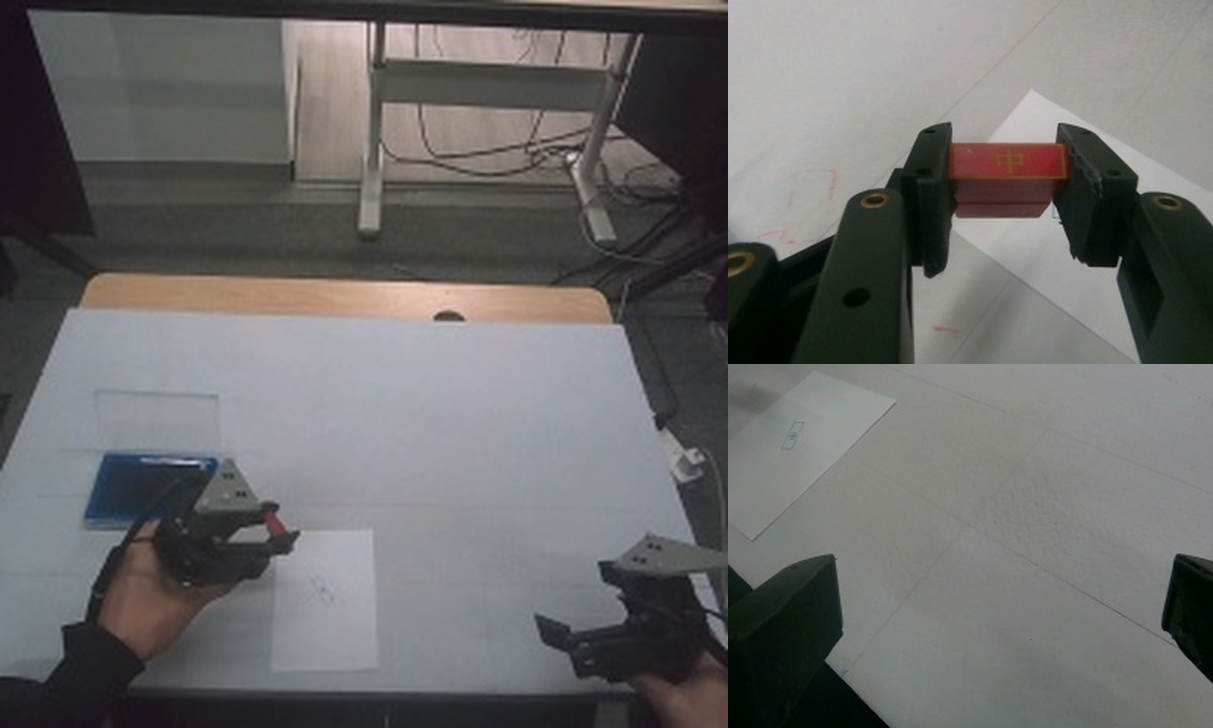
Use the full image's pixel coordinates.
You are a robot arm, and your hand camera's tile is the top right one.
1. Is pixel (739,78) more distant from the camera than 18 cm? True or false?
True
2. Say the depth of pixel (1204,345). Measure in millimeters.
48 mm
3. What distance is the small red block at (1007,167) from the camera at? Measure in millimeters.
96 mm
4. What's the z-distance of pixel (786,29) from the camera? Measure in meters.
0.246 m
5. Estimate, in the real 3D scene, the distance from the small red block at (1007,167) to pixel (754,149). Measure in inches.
7.0 in
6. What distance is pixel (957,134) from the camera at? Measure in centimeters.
20.2 cm
